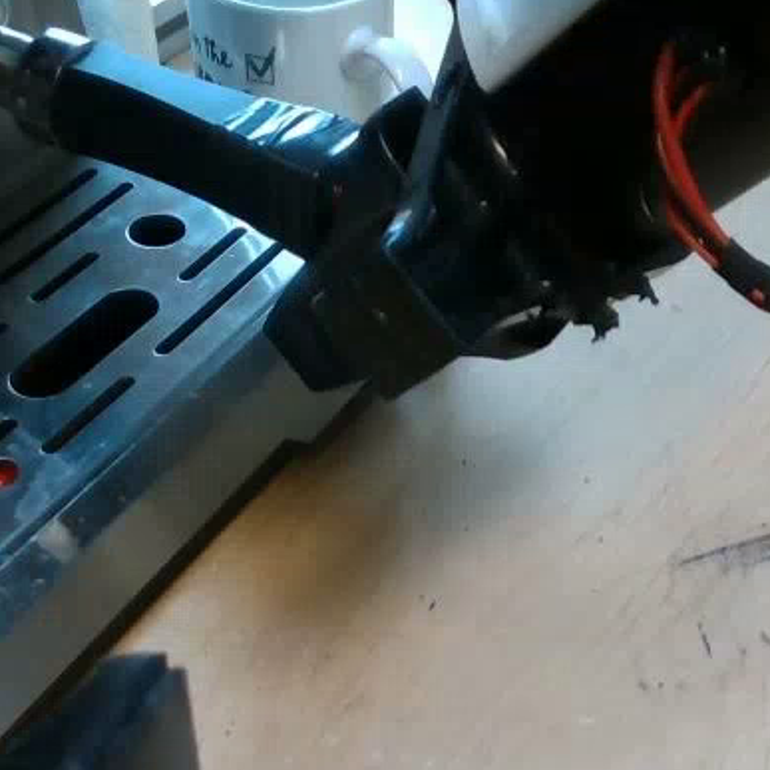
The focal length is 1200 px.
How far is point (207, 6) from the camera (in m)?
0.451
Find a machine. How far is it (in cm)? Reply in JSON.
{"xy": [78, 325], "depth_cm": 37.3}
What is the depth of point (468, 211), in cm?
23.2
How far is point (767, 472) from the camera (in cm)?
42.4
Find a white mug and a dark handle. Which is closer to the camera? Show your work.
White mug: pixel (287, 28), depth ≈ 44.7 cm
Dark handle: pixel (265, 158), depth ≈ 25.9 cm
Depths: 25.9 < 44.7
Answer: dark handle
